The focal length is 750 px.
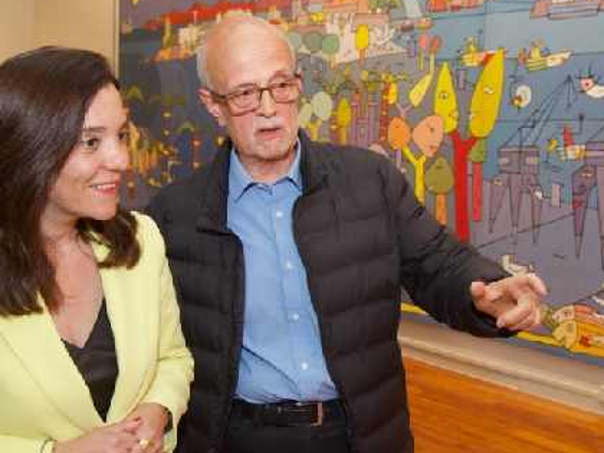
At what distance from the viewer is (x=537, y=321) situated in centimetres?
156

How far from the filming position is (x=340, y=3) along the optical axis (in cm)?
514

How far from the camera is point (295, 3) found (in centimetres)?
547

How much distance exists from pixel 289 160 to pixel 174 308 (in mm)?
471

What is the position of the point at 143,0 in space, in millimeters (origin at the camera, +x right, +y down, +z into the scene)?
(-1504, -2136, 7001)

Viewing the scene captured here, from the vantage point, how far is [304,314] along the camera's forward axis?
171 cm

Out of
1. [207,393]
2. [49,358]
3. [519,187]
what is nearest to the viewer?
[49,358]

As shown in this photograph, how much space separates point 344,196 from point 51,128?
0.73 meters

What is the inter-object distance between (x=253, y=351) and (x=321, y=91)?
12.5 ft

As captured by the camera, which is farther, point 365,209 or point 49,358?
point 365,209

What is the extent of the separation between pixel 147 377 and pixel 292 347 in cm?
39

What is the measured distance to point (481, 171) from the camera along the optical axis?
441cm

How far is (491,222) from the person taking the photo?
173 inches

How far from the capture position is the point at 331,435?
66.7 inches

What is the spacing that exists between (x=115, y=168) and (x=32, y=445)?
50 cm

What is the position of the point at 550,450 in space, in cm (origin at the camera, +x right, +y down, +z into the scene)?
(118, 106, 362)

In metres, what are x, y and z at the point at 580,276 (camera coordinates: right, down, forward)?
(1.47, 0.27, 4.02)

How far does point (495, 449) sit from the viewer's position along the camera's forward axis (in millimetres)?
3615

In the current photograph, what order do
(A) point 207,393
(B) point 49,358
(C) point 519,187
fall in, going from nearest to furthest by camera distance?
1. (B) point 49,358
2. (A) point 207,393
3. (C) point 519,187

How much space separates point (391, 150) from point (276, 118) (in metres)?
3.21

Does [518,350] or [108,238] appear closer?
[108,238]

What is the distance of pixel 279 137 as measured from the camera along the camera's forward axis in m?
1.76

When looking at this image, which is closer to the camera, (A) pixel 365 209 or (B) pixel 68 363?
(B) pixel 68 363
